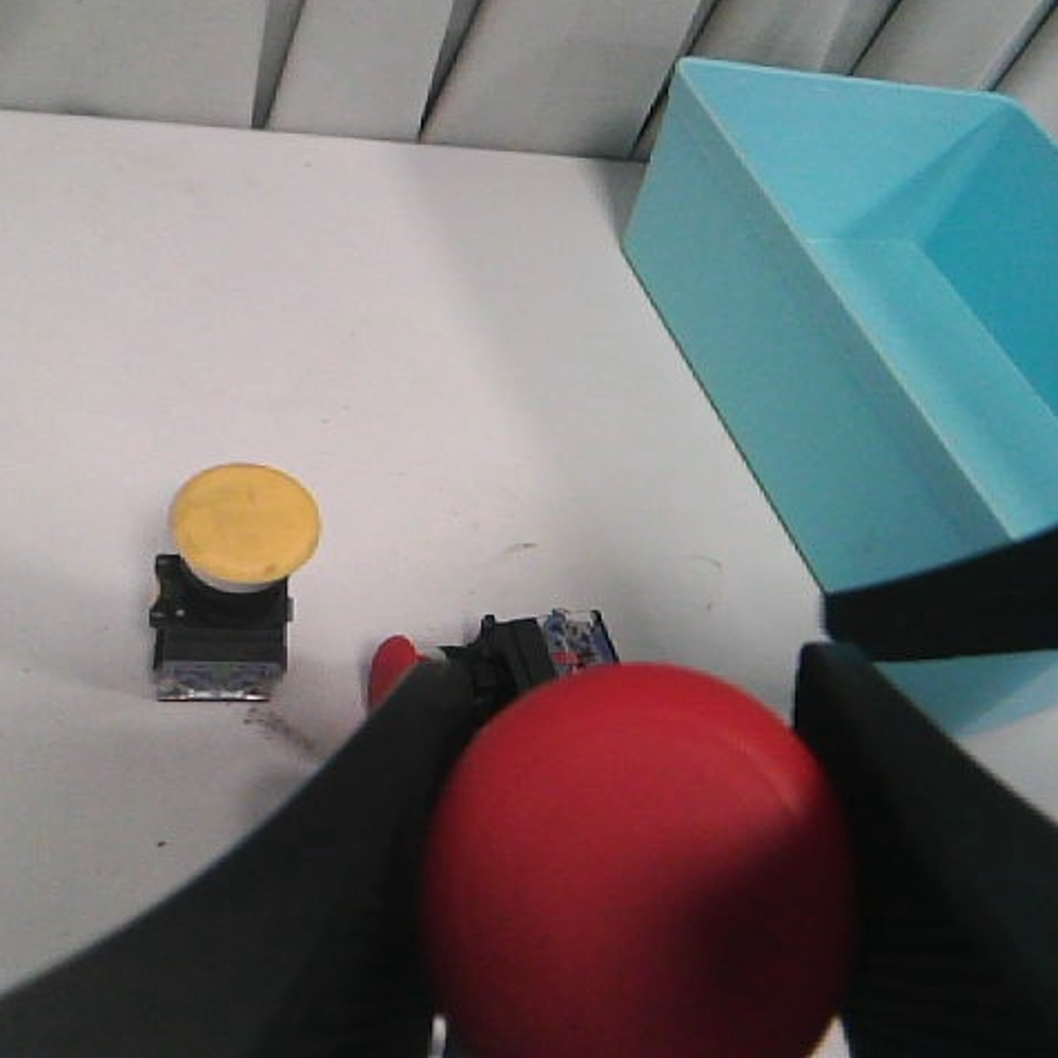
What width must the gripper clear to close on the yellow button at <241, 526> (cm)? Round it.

4 centimetres

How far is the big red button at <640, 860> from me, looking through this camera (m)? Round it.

0.09 metres

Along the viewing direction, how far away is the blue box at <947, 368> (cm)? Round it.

58 centimetres

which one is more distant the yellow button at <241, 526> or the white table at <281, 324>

the white table

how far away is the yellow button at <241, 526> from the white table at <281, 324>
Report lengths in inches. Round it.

7 inches

